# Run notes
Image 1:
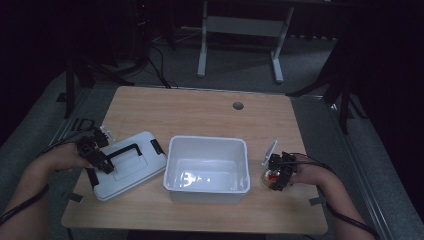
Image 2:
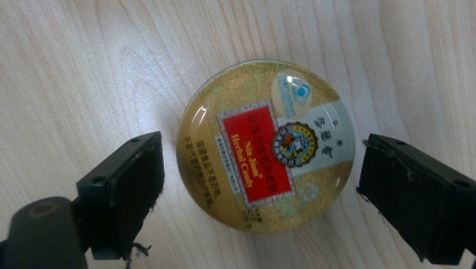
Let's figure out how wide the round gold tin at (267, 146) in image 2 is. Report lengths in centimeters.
The width of the round gold tin at (267, 146) in image 2 is 6.9 cm.
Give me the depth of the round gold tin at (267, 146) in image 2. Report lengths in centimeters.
The estimated depth of the round gold tin at (267, 146) in image 2 from the camera is 9.5 cm.
